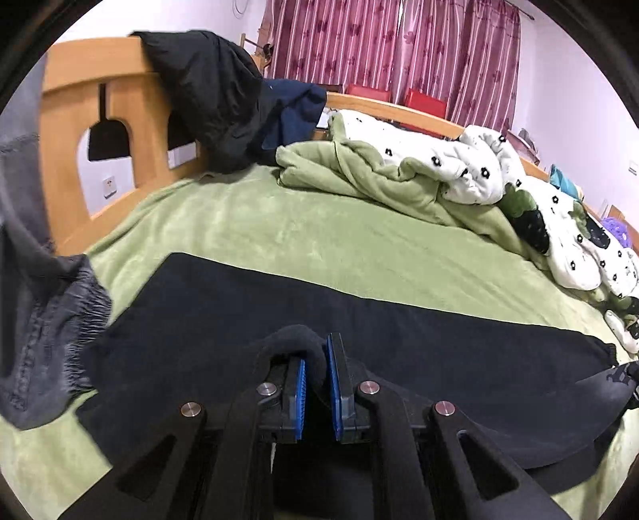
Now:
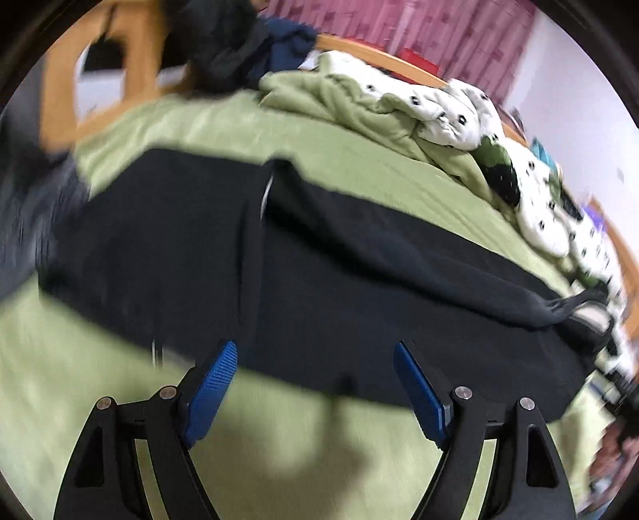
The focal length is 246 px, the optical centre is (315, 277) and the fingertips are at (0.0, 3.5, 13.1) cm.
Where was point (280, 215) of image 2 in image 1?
[314, 346]
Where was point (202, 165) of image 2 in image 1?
[227, 276]
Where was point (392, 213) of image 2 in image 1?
[428, 315]
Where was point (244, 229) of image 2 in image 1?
[279, 364]
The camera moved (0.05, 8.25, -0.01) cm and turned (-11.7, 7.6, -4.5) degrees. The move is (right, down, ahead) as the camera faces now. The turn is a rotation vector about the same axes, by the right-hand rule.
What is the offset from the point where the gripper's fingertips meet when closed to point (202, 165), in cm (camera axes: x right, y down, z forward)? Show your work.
Match in image 1: (227, 276)
Lens distortion: too large to triangulate
Estimated depth ~ 26.1 cm
Right of the camera ~ -14.1 cm
Down from the camera ~ -14.0 cm
From the fingertips = (right, down, depth) - fingertips = (-14.1, -14.0, 26.1) - (0.0, 3.5, 13.1) = (-14.1, -17.5, 13.0) cm
Between the fingers? no
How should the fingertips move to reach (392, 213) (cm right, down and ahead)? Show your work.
Match in image 1: (428, 315)
Lens distortion: too large to triangulate
Estimated depth ~ 31.1 cm
Right of the camera ~ 10.3 cm
Down from the camera ~ -8.7 cm
From the fingertips = (right, down, depth) - fingertips = (10.3, -8.7, 31.1) - (0.0, 3.5, 13.1) = (10.3, -12.2, 18.0) cm
Between the fingers? no
